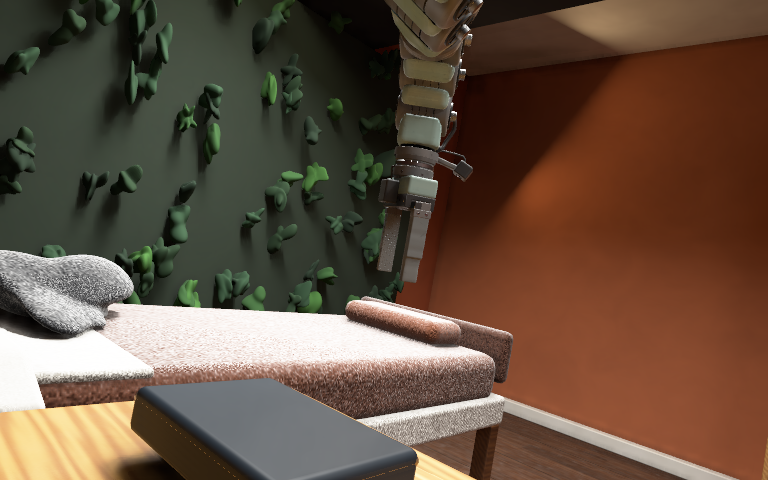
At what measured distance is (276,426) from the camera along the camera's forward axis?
0.489 m

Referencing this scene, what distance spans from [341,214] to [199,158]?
45.65 inches

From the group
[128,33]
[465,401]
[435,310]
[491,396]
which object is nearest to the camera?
[465,401]

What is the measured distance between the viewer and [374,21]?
336.6cm

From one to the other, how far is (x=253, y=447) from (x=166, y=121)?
8.581ft

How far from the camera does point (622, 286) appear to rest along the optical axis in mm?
3651

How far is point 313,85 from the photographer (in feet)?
11.069

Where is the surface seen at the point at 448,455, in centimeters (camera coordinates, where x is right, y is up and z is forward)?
(37.1, -123.9, 285.6)

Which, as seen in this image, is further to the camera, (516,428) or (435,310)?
(435,310)

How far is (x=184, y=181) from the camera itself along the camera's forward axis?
2784 mm

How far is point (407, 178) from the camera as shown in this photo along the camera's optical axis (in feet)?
2.406

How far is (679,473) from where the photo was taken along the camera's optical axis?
125.73 inches

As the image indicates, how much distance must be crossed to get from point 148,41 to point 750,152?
12.193 ft

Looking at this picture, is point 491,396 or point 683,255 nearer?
point 491,396

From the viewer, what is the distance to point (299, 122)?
3320 mm

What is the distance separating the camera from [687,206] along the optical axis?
3.452m

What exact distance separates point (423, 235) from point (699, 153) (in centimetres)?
351.6

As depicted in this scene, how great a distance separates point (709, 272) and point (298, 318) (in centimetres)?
280.5

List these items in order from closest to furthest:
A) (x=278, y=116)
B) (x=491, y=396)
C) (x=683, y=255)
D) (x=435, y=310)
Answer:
(x=491, y=396), (x=278, y=116), (x=683, y=255), (x=435, y=310)

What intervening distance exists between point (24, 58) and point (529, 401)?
3.862 metres

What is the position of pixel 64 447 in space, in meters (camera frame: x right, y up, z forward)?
(-0.338, -0.220, 0.526)

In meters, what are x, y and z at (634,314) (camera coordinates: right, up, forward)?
(1.801, -0.536, 3.570)

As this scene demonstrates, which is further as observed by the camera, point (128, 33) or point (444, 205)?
point (444, 205)
